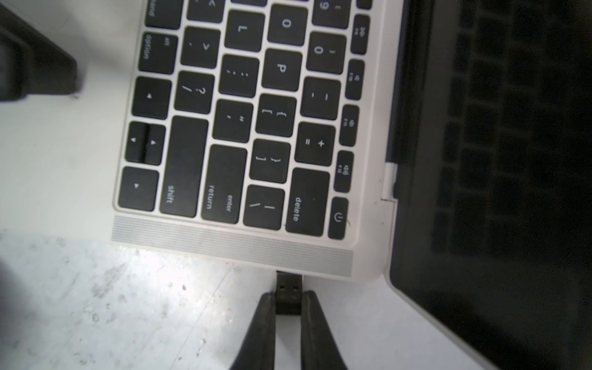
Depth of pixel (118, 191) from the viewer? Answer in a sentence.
Pixel (118, 191) lies at roughly 9.0 cm from the camera.

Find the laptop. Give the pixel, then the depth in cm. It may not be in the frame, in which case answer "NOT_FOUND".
(230, 246), 9.0 cm

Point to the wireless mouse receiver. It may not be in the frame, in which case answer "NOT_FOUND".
(289, 292)

